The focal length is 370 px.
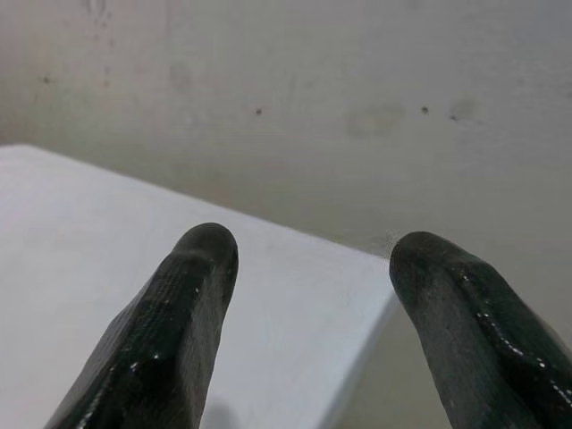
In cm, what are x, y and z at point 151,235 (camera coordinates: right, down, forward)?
(-16.5, 2.5, 42.6)

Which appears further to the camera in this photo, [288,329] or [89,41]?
[89,41]

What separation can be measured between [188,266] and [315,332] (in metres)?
0.23

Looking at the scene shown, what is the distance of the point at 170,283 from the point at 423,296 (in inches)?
2.25

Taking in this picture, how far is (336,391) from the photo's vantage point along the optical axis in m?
0.24

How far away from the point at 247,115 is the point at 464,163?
31.4 centimetres

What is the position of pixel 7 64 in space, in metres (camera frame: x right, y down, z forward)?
(-0.685, -0.360, 0.867)

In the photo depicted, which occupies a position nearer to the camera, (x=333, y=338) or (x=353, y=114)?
(x=333, y=338)

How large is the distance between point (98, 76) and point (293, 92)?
0.52 m

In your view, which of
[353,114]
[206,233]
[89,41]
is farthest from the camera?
[89,41]

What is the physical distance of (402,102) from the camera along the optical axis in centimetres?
43.8

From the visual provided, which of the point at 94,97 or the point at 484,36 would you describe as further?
the point at 94,97

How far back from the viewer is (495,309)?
6.3 centimetres

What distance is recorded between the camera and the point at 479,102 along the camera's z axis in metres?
0.40

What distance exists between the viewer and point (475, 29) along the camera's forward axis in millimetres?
380

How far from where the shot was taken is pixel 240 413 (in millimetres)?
216

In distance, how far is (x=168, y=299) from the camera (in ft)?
0.21

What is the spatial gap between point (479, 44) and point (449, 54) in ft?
0.10

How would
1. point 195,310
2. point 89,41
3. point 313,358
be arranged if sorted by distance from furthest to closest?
point 89,41 → point 313,358 → point 195,310

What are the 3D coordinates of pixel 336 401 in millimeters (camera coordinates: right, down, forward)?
(29, 123, 237)

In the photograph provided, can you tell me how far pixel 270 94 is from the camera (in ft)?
1.71

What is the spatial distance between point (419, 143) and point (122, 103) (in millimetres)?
637

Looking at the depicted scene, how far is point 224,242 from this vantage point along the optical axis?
3.72 inches
